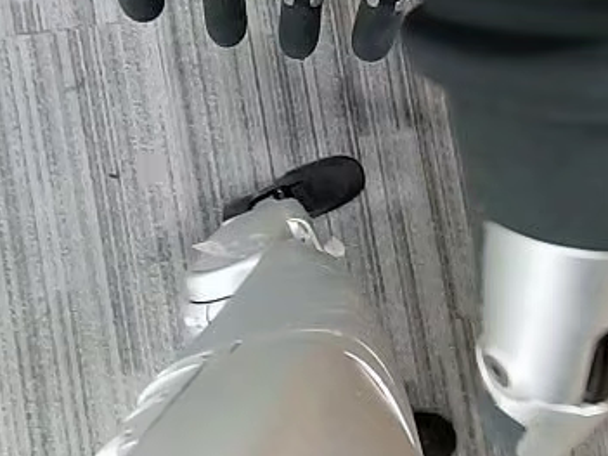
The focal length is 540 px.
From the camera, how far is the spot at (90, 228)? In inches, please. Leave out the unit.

25.7

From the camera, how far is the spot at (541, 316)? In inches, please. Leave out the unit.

3.3

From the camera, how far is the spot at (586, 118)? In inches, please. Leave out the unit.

2.5

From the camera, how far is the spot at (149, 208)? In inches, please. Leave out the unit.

26.1

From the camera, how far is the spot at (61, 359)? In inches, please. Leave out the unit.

25.8

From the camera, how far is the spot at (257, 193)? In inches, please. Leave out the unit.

26.8

